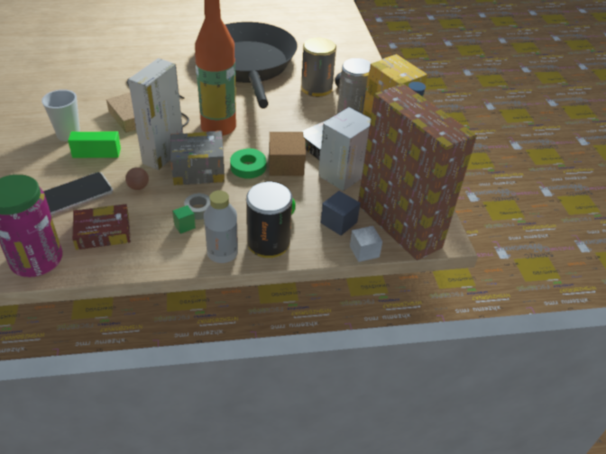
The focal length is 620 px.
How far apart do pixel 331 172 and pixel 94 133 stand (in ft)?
1.531

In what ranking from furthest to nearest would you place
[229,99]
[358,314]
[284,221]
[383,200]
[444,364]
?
[358,314] > [229,99] > [383,200] > [284,221] > [444,364]

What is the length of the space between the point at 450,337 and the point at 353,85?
2.555 ft

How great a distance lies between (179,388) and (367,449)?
25.8cm

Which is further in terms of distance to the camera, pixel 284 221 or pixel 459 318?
pixel 459 318

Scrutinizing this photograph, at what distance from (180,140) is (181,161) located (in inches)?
2.17

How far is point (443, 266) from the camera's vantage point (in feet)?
3.485

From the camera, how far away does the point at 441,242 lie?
3.452ft

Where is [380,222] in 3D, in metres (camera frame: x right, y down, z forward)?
(0.135, -0.009, 1.093)

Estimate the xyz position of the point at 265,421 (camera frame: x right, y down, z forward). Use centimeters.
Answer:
(-3.8, 19.9, 63.0)

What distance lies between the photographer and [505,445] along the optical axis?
0.754 m

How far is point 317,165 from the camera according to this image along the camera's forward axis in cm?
121.3

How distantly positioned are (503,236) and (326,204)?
4.097 ft

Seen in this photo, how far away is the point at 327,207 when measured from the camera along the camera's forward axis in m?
1.059

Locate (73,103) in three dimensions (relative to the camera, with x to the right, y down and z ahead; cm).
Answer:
(-44.7, -24.2, 118.1)

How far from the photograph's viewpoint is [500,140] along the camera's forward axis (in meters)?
2.533

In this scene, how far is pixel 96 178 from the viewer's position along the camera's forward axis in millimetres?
1140

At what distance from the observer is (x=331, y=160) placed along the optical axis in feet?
3.740

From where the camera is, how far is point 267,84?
141.8cm

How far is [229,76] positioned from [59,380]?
2.577 feet

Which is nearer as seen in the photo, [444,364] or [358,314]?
[444,364]

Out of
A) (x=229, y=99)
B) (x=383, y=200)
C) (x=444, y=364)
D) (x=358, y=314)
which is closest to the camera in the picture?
(x=444, y=364)
